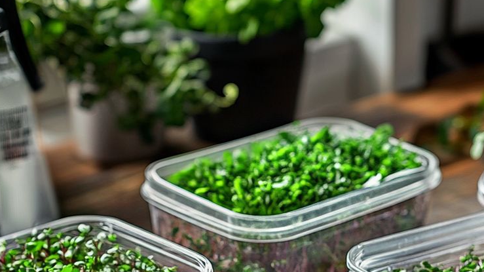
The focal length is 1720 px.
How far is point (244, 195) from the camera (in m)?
1.163
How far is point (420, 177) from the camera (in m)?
1.214
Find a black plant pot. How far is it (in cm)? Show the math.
Location: (253, 82)
Endpoints: (209, 141), (300, 25)
Size in pixels = sqrt((300 - 209)^2 + (141 - 25)^2) = 147 px
Physical size: about 12.9 cm
Depth = focal length * physical size / size in pixels = 1720 * 12.9 / 147 = 150.9 cm
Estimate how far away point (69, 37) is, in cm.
136.0
